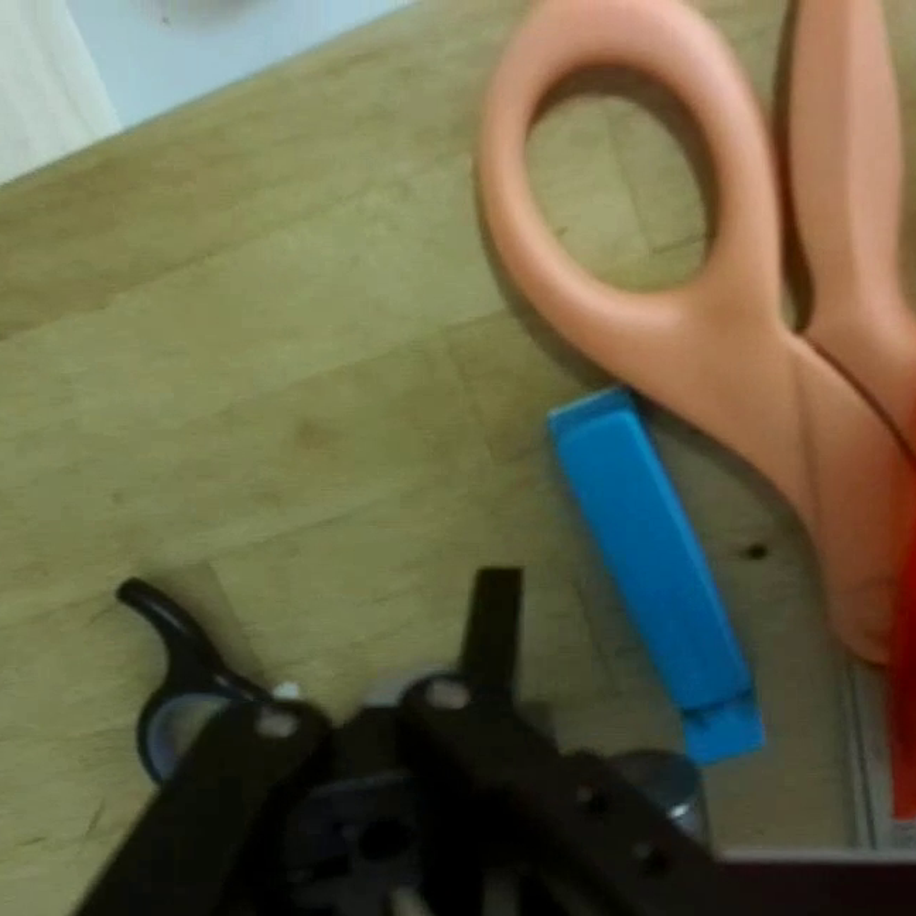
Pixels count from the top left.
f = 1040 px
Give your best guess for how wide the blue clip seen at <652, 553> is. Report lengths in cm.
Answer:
Just about 1.5 cm.
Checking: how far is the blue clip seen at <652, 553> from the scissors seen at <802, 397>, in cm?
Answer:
Roughly 3.3 cm.
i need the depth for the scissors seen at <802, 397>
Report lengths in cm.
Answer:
I'd say 15.4 cm.
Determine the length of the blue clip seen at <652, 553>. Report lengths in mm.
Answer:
Somewhere around 65 mm.
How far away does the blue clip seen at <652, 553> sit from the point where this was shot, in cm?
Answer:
Somewhere near 16.3 cm.
